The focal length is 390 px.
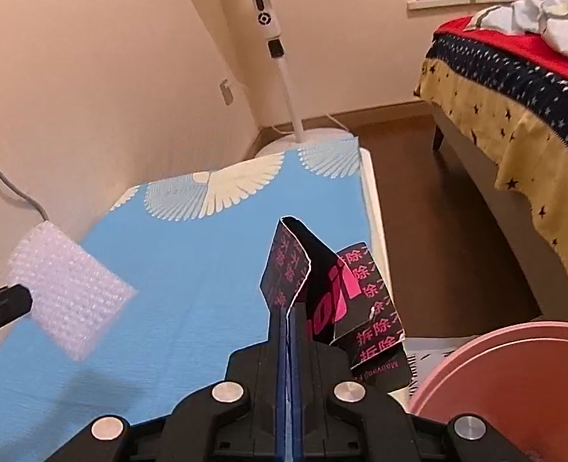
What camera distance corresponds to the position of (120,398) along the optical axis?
0.30 m

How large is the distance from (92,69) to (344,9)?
109.3 cm

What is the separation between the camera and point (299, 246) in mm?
155

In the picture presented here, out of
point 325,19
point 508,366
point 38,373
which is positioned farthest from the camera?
point 325,19

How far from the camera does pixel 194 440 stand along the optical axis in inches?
2.53

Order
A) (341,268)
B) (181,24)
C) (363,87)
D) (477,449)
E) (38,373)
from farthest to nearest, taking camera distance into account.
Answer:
(363,87) → (181,24) → (38,373) → (341,268) → (477,449)

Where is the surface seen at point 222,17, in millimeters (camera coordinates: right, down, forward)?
(-252, -871, 1393)

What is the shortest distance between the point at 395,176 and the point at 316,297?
1.14 metres

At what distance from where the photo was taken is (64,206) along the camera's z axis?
556 mm

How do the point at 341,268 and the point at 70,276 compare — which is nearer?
the point at 341,268

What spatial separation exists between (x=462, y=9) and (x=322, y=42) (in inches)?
24.28

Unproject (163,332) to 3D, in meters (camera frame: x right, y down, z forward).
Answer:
(-0.121, 0.103, 0.367)

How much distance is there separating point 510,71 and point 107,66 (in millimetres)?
747

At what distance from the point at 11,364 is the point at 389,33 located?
1592 millimetres

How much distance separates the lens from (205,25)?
1214 mm

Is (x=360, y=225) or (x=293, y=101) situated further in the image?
(x=293, y=101)

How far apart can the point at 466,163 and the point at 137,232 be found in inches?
29.06

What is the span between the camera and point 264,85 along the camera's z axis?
5.134 ft

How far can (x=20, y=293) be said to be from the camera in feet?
0.63

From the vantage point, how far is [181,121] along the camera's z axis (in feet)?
3.28

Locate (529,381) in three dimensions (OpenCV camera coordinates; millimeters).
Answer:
(237, 146, 297)

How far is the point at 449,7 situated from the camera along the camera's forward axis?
4.200 feet

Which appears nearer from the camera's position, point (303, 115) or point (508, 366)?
point (508, 366)
